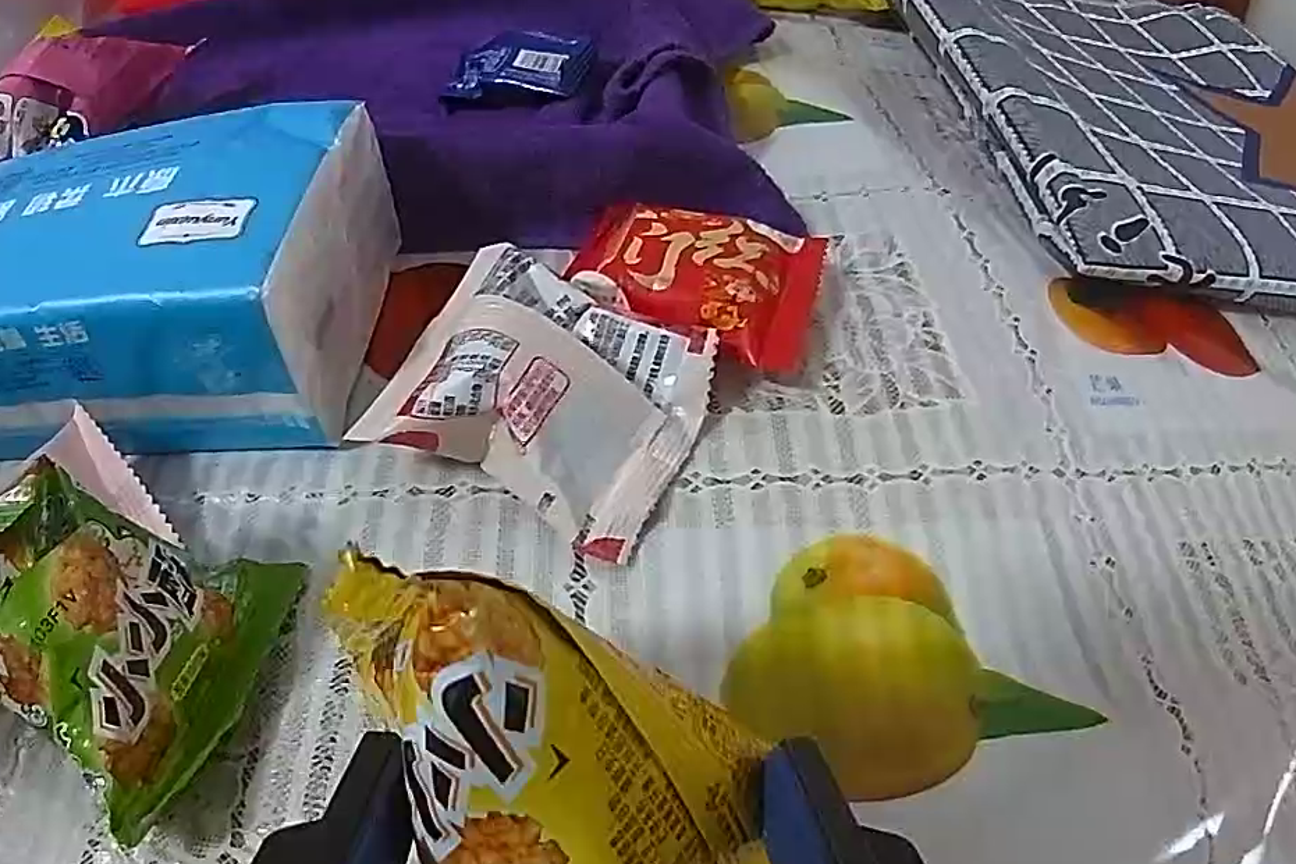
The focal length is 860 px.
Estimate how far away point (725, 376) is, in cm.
21.1
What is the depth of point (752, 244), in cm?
21.2
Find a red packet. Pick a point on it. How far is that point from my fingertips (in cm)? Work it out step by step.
Where the fingertips would meet: at (597, 775), depth ≈ 12.9 cm
Red packet: at (677, 267), depth ≈ 20.5 cm
Forward = object depth − fingertip depth = 20.5 − 12.9 = 7.6 cm
Right of the fingertips ≈ 2.0 cm
Down from the fingertips ≈ -10.4 cm
Straight-line distance = √(forward² + right² + down²) = √(7.6² + 2.0² + (-10.4)²) = 13.0 cm
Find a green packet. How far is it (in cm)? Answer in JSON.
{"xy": [135, 650], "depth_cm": 13.7}
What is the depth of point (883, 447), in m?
0.196
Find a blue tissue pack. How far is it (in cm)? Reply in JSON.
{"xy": [190, 280], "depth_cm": 15.9}
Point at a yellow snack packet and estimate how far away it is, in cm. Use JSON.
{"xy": [583, 807], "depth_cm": 9.0}
